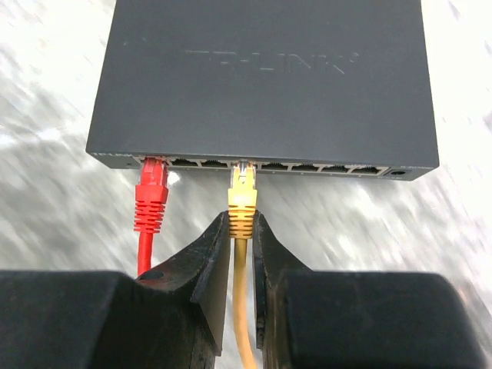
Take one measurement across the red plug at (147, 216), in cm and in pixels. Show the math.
Real size ~ 1.2 cm
Edge pixels: (135, 216), (162, 216)
Size in the image = 162 - 135 = 27 px
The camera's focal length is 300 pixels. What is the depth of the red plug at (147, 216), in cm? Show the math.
Depth = focal length * real size / size in the image = 300 * 1.2 / 27 = 13.3 cm
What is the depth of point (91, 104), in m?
0.192
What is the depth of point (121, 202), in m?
0.199
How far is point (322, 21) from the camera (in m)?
0.152
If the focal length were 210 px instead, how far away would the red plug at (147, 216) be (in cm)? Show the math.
Depth = focal length * real size / size in the image = 210 * 1.2 / 27 = 9.3 cm
